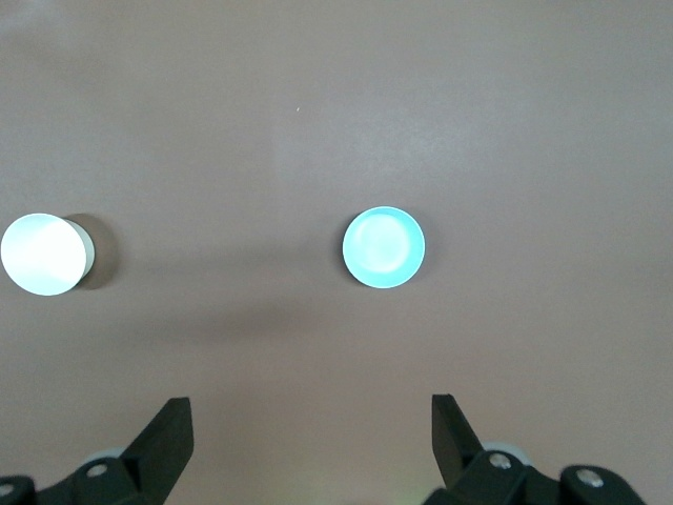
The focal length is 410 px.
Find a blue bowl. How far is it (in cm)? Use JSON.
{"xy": [384, 247], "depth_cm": 62.0}
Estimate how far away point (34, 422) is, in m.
0.676
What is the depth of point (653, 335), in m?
0.663
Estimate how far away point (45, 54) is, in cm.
58.0
